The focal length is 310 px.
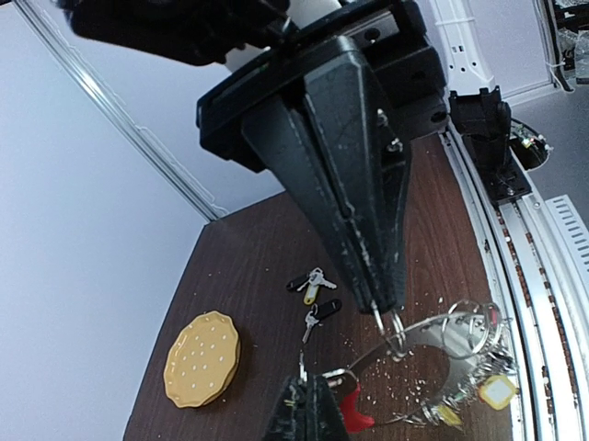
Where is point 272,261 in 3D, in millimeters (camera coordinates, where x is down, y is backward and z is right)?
(63, -614, -61)

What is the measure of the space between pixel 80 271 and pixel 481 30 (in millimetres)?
982

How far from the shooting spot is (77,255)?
559 millimetres

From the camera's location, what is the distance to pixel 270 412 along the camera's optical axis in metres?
0.39

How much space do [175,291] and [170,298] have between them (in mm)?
23

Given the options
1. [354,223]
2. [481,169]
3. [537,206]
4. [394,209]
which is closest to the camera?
[354,223]

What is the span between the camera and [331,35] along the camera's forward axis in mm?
95

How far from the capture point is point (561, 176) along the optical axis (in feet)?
1.16

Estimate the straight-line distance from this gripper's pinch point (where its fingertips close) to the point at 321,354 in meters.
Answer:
0.34

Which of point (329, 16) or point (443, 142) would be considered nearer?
point (329, 16)

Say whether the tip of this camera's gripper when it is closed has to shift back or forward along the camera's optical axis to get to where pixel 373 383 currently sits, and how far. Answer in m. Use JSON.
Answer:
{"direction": "forward", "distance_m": 0.249}

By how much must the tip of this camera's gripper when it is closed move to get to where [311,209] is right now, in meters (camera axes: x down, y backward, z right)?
(-0.058, -0.002, 0.002)

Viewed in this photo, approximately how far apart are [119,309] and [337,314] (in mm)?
503

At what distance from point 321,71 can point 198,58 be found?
0.124 ft

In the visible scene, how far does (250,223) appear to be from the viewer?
763 mm

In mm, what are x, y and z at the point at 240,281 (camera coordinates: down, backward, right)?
(108, -627, -130)

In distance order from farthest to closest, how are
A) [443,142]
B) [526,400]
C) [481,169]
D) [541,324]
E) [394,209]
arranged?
[443,142] → [481,169] → [541,324] → [526,400] → [394,209]

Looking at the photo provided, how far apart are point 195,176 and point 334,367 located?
2.292ft

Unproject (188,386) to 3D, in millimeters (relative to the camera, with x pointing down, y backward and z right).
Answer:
(285, -487, -209)

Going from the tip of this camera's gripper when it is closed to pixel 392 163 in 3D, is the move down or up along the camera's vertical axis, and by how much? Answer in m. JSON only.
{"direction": "up", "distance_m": 0.079}

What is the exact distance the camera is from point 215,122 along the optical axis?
11.0cm

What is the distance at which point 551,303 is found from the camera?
274 millimetres

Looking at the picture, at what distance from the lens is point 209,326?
0.57 meters

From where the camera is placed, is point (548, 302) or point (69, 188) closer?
point (548, 302)

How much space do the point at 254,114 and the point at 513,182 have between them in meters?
0.45

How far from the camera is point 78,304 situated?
0.53m

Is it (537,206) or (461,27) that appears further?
(537,206)
